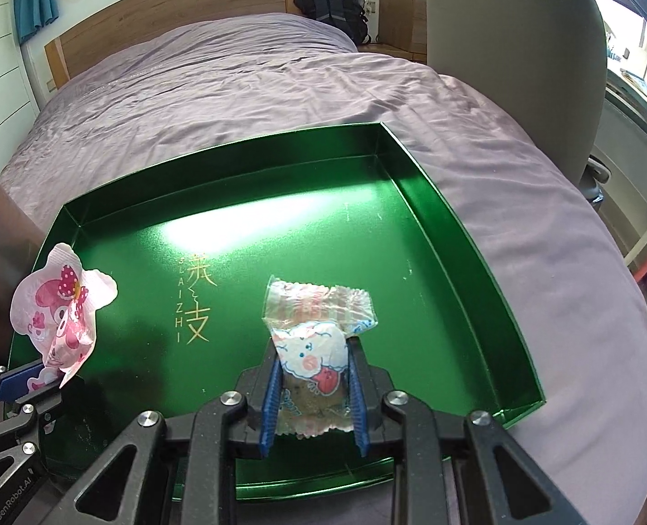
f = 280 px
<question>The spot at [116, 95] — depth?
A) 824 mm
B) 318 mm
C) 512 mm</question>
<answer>C</answer>
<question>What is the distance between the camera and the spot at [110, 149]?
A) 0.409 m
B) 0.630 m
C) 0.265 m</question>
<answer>C</answer>
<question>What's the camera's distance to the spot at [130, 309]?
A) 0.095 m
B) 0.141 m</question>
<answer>B</answer>
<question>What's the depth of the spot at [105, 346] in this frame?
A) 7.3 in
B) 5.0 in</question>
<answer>B</answer>
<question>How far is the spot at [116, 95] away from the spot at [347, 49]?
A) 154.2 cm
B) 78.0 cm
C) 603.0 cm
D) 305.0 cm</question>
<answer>B</answer>
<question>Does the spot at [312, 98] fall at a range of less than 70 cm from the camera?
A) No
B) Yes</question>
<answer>B</answer>
